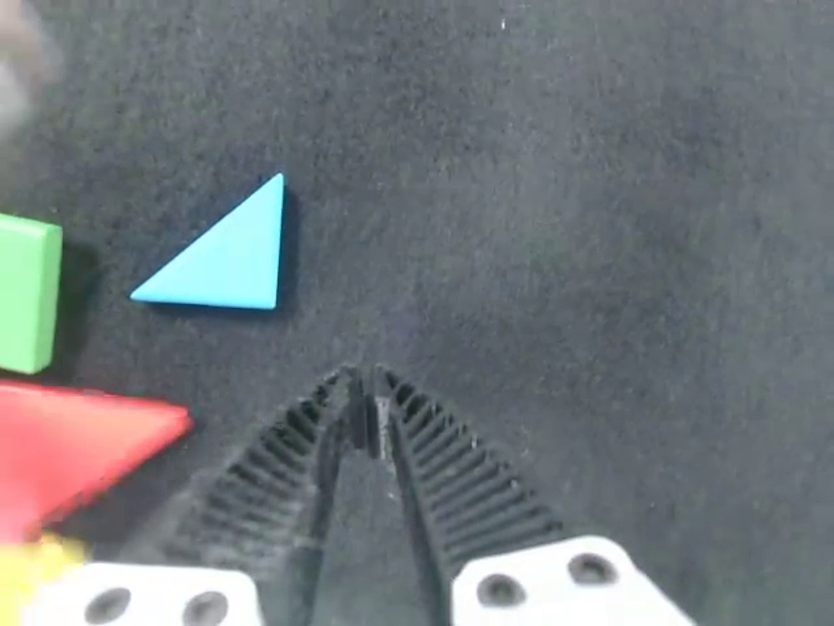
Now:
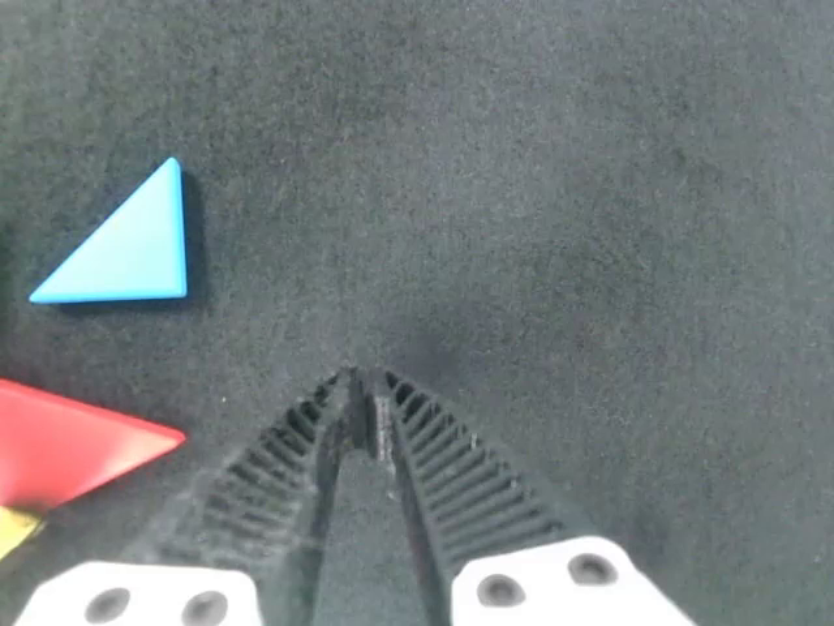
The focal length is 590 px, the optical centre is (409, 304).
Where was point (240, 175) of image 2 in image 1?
[338, 196]
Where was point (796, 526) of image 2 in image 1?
[830, 596]
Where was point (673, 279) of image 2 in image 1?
[742, 343]
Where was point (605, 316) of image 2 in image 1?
[672, 371]
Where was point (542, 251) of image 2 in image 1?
[619, 300]
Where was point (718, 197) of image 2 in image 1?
[794, 267]
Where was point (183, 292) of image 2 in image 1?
[271, 304]
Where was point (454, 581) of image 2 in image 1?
on the gripper
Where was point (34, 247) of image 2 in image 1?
[136, 244]
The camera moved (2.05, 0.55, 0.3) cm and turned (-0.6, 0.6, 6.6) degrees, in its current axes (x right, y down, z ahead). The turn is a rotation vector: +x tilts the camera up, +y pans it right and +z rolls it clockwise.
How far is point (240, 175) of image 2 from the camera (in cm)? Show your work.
Match in image 1: (338, 196)
Lens distortion: small
Corrected for the turn = (338, 196) rotated by (0.6, -0.6, -6.6) degrees = (319, 199)
Shift in x = 319 - 240 = 79 px
Pixels from centre = 319 - 409 = -90 px
Depth = (focal length · move right - pixels from centre · move ahead) / shift = (590 · 2.05 - (-90) · 0.3) / 79 = (1209.5 - (-27)) / 79 = 1236.5 / 79 = 15.7 cm
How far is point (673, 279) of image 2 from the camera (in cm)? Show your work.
Match in image 1: (742, 343)
Lens distortion: small
Corrected for the turn = (742, 343) rotated by (0.6, -0.6, -6.6) degrees = (736, 299)
Shift in x = 736 - 673 = 63 px
Pixels from centre = 736 - 409 = 327 px
Depth = (focal length · move right - pixels from centre · move ahead) / shift = (590 · 2.05 - 327 · 0.3) / 63 = (1209.5 - 98.1) / 63 = 1111.4 / 63 = 17.6 cm
